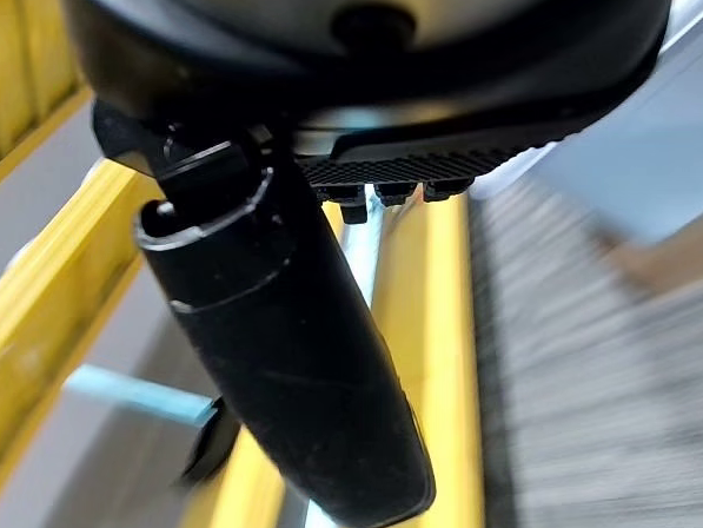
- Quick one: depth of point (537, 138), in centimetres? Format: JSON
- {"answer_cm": 6.5}
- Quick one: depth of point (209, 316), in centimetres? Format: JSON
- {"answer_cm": 6.3}
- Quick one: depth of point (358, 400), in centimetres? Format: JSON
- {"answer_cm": 7.3}
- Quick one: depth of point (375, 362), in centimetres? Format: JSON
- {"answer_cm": 7.5}
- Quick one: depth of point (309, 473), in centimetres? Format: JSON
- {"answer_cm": 7.6}
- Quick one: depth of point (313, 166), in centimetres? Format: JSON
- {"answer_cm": 7.0}
